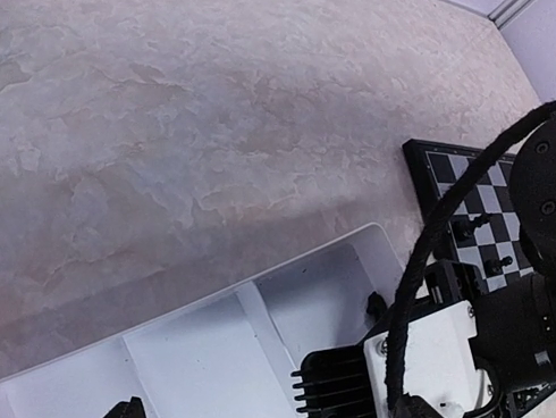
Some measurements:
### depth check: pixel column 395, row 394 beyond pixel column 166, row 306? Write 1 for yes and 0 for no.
0

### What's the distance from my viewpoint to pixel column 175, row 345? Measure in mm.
224

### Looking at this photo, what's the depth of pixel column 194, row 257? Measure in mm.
251

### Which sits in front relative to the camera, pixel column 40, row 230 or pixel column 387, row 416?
pixel column 387, row 416

